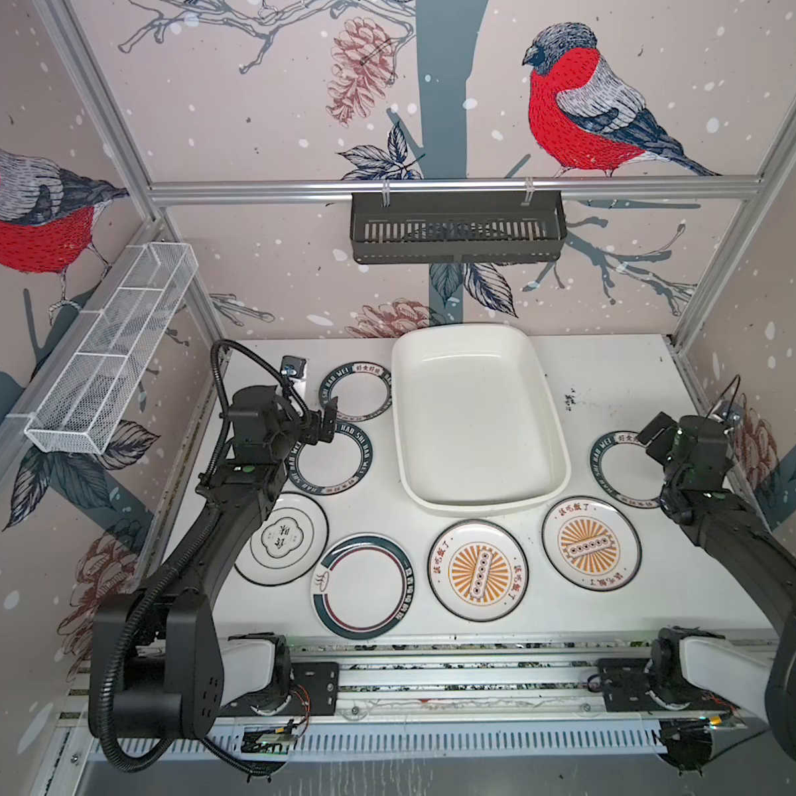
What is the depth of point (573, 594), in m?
0.84
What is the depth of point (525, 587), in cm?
83.1
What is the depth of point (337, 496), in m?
0.94
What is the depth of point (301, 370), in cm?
73.5
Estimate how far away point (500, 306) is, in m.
1.22
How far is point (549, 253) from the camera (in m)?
0.93
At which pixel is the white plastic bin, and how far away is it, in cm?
(479, 428), 105.3 cm
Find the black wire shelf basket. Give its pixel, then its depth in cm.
(412, 227), 95.7 cm
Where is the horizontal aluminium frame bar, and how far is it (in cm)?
(522, 190), 92.2 cm
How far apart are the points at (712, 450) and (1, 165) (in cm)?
103.9
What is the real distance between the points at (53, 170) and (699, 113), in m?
1.08
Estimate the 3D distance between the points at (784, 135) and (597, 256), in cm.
37.9
